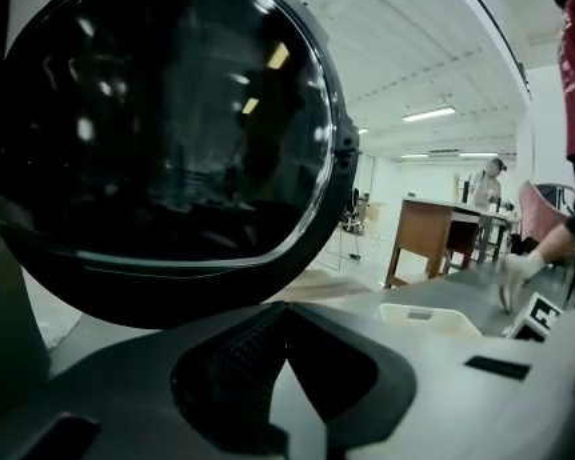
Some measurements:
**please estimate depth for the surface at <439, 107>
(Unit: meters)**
3.20 metres

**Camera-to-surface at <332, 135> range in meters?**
0.21 metres

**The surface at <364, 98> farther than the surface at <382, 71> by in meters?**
1.06 metres

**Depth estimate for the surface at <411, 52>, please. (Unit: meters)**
1.99 metres

